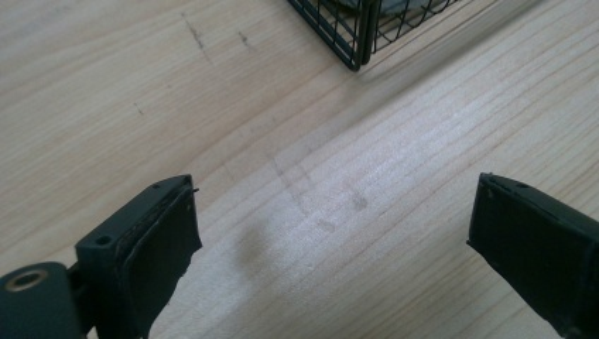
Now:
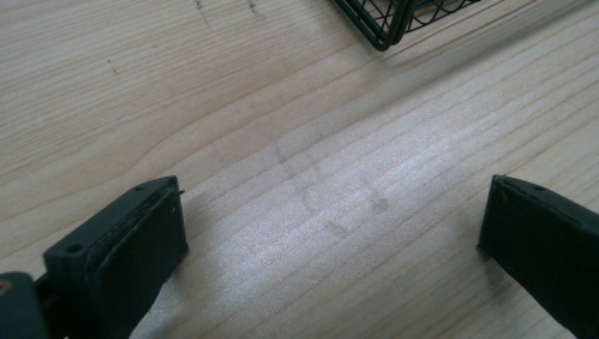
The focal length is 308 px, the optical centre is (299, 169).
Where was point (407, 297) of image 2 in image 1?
[384, 275]
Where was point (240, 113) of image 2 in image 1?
[243, 137]
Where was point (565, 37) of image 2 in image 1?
[523, 34]
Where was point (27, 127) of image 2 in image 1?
[83, 166]
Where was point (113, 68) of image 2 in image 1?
[139, 110]
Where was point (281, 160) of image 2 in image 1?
[279, 173]
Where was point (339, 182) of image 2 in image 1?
[327, 188]
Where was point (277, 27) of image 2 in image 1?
[267, 57]
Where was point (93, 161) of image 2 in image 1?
[135, 188]
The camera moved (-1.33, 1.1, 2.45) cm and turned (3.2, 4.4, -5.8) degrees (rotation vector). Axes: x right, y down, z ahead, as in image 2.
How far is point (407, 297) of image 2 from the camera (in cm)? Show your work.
In image 1: (384, 275)
Lens distortion: small
With the camera's turn undone = (384, 275) rotated by (-3.2, -4.4, 5.8) degrees = (349, 300)
Parallax in x = 349 - 407 = -58 px
Pixels from centre = 349 - 299 = 50 px
Depth = (focal length × move right - pixels from centre × move ahead) / parallax = (308 × (-1.33) - 50 × 2.45) / (-58) = (-409.64 - 122.5) / (-58) = -532.14 / (-58) = 9.2 cm
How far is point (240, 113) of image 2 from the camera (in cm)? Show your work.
In image 1: (243, 137)
Lens distortion: small
With the camera's turn undone = (243, 137) rotated by (-3.2, -4.4, 5.8) degrees = (221, 147)
Parallax in y = 147 - 113 = 34 px
Pixels from centre = 147 - 169 = -22 px
Depth = (focal length × move down - pixels from centre × move ahead) / parallax = (308 × 1.1 - (-22) × 2.45) / 34 = (338.8 - (-53.9)) / 34 = 392.7 / 34 = 11.5 cm
